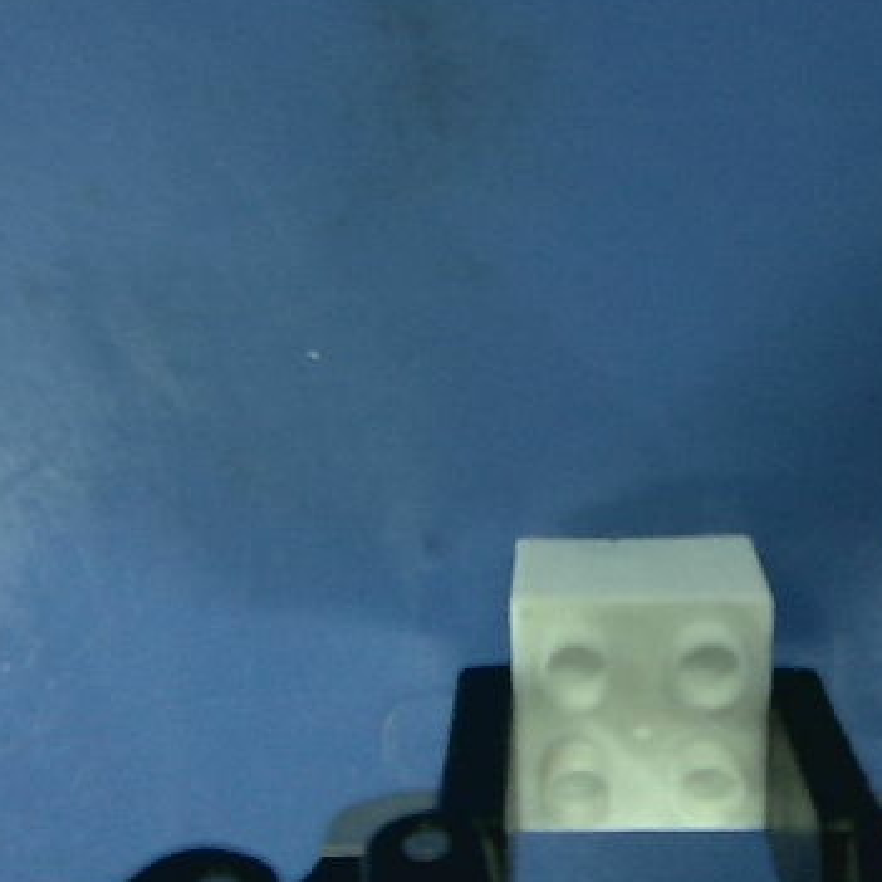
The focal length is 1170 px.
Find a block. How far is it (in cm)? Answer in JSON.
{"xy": [639, 631], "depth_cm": 14.2}
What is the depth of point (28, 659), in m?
0.174
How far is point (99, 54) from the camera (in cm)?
16.2
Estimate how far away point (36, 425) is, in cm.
16.9
